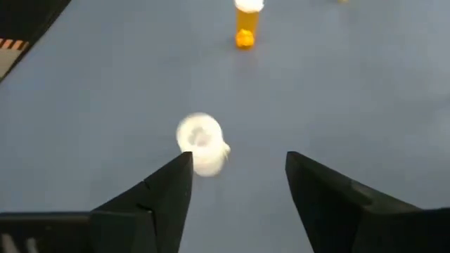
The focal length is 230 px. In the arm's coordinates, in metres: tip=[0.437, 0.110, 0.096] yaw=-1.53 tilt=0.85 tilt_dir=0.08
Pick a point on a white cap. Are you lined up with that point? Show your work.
White cap: at (199, 131)
Going straight down, the gripper lands at: (242, 200)
Gap right in the picture ≈ -0.030 m
Gap up in the picture ≈ 0.036 m
Picture right, in the arm's axes = (cos(yaw), sin(yaw)) = (cos(-1.53), sin(-1.53)) = (0.041, -0.999)
Picture up, in the arm's axes = (-sin(yaw), cos(yaw)) = (0.999, 0.041)
Move = gap right × picture right + gap up × picture up = -0.030 × (0.041, -0.999) + 0.036 × (0.999, 0.041) = (0.035, 0.031) m
Target = tip + move = (0.437, 0.110) + (0.035, 0.031) = (0.472, 0.141) m
Distance to move = √(0.035² + 0.031²) = 0.047 m
Lined up (within 0.02 m)? 0.047 ≥ 0.02, so no
